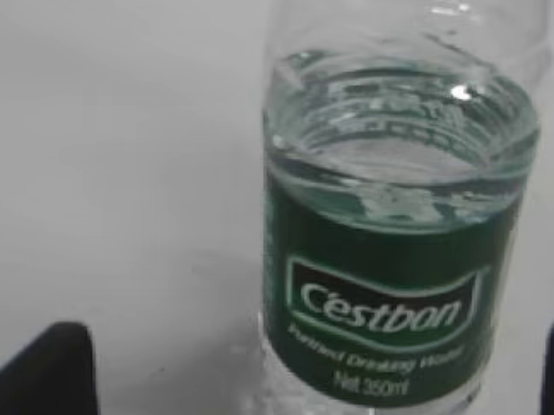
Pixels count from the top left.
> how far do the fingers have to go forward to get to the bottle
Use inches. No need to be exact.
2
